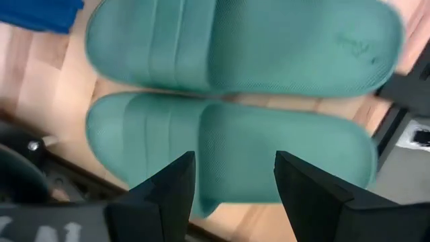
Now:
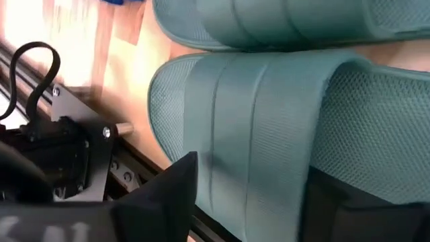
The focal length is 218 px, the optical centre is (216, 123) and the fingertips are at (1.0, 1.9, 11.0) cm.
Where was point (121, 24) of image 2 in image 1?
[42, 48]
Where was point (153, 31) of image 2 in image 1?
[79, 61]
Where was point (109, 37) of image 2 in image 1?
[27, 58]
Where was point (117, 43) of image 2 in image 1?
[37, 64]
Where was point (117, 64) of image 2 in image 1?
[37, 82]
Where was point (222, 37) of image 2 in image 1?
[141, 82]
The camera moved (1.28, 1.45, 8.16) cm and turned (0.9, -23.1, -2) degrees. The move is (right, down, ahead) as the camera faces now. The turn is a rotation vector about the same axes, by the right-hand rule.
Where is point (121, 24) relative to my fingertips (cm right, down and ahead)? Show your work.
In image 1: (42, 48)
Lens distortion: small
Corrected for the turn = (42, 48) rotated by (-0.9, 23.1, 2) degrees = (158, 62)
Parallax in y = 62 - 24 = 38 px
Pixels from centre = 62 - 123 = -61 px
Depth = (focal length × move down - pixels from centre × move ahead) / parallax = (218 × 1.45 - (-61) × 8.16) / 38 = (316.1 - (-497.76)) / 38 = 813.86 / 38 = 21.4 cm
Right of the camera = (x - centre x) × depth / focal length = (121 - 216) × 21.4 / 218 = -9.3 cm
Down from the camera = (y - centre y) × depth / focal length = (24 - 123) × 21.4 / 218 = -9.7 cm
From the fingertips = (right, down, depth) - fingertips = (-9.3, -9.7, 21.4) - (1.0, 1.9, 11.0) = (-10.3, -11.6, 10.4) cm
Between the fingers? no
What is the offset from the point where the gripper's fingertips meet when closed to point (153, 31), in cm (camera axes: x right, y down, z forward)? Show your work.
In image 1: (79, 61)
Lens distortion: small
Corrected for the turn = (79, 61) rotated by (-0.9, 23.1, 2) degrees = (183, 71)
Parallax in y = 71 - 31 = 40 px
Pixels from centre = 71 - 123 = -52 px
Depth = (focal length × move down - pixels from centre × move ahead) / parallax = (218 × 1.45 - (-52) × 8.16) / 40 = (316.1 - (-424.32)) / 40 = 740.42 / 40 = 18.5 cm
Right of the camera = (x - centre x) × depth / focal length = (153 - 216) × 18.5 / 218 = -5.3 cm
Down from the camera = (y - centre y) × depth / focal length = (31 - 123) × 18.5 / 218 = -7.8 cm
From the fingertips = (right, down, depth) - fingertips = (-5.3, -7.8, 18.5) - (1.0, 1.9, 11.0) = (-6.3, -9.7, 7.5) cm
Between the fingers? no
